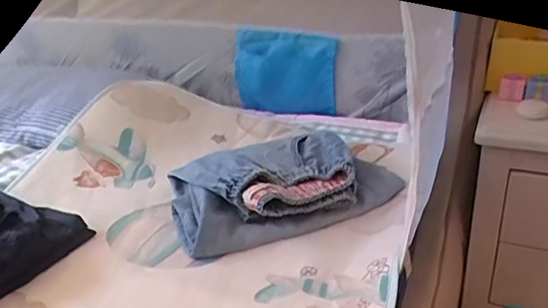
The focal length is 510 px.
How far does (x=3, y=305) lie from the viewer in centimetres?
58.5

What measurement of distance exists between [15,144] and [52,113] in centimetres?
11.4

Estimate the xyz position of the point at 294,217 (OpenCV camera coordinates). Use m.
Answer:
(0.028, 0.085, 0.672)

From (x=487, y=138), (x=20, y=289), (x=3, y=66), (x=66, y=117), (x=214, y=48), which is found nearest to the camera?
(x=20, y=289)

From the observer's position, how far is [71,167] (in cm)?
85.7

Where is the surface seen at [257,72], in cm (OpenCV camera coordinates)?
(-3.4, -16.9, 104.9)

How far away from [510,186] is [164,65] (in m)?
0.761

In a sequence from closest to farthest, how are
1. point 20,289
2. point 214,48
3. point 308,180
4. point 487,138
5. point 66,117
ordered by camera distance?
point 20,289 < point 308,180 < point 487,138 < point 66,117 < point 214,48

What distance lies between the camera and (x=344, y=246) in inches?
25.50

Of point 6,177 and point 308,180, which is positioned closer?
point 308,180

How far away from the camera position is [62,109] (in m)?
0.968

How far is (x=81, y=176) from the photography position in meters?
0.845

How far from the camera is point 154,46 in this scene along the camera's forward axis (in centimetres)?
113.0

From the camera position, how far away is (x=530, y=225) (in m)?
0.912

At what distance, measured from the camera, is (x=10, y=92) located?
42.05 inches

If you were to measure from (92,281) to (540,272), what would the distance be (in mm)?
788

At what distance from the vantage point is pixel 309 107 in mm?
1054

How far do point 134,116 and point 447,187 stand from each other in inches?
23.01

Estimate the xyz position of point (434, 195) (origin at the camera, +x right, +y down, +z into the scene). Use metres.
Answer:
(0.281, 0.073, 0.885)

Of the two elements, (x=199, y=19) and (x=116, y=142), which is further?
(x=199, y=19)

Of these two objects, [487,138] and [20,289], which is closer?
[20,289]

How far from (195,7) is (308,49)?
0.240m

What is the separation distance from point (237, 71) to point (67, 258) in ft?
1.813
